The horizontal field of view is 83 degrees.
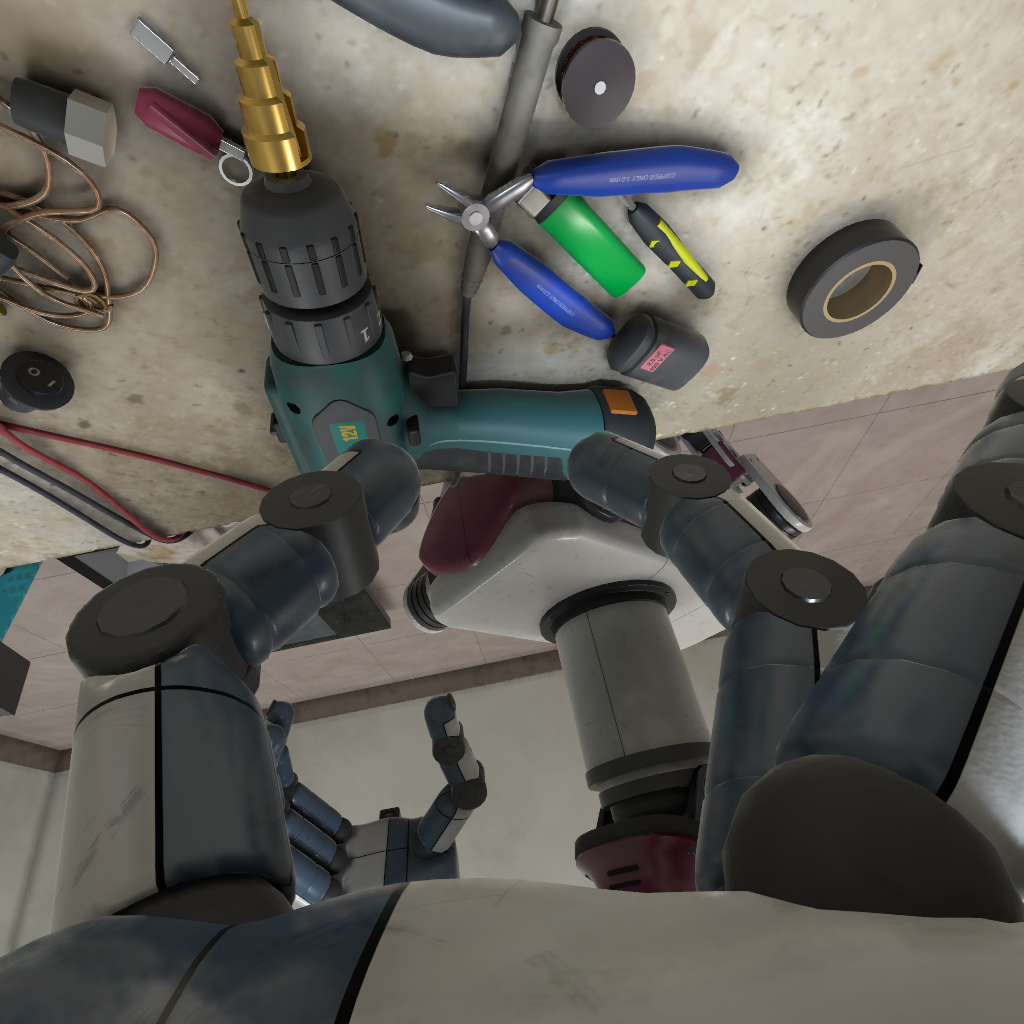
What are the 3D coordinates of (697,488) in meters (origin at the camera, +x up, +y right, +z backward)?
(0.005, 0.036, -0.111)

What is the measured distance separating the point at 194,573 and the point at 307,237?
148 millimetres

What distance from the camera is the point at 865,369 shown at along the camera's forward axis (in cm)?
37.0

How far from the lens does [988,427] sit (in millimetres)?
87

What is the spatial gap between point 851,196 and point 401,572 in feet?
5.202

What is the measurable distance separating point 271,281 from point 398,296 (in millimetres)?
71

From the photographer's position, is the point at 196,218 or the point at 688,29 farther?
the point at 196,218

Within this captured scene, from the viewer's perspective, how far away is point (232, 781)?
6.8 centimetres

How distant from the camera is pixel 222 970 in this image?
0.109 ft

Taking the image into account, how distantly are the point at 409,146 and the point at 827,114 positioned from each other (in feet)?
0.558

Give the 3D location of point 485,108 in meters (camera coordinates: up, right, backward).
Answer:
(0.149, -0.010, -0.212)

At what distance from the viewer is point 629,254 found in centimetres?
26.2

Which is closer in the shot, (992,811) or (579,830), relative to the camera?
(992,811)

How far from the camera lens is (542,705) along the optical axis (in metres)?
2.396

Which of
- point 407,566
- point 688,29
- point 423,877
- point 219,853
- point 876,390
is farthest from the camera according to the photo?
point 407,566

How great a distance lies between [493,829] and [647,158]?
7.725ft

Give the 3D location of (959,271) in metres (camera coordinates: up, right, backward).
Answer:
(0.132, 0.245, -0.316)

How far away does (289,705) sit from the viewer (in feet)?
1.158

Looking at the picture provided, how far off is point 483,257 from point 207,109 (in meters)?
0.109

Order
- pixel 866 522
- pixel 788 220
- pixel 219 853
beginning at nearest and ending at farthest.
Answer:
pixel 219 853 → pixel 788 220 → pixel 866 522

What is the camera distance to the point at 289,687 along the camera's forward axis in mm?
2339

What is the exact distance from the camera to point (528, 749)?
7.569ft

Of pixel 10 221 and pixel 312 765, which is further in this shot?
pixel 312 765
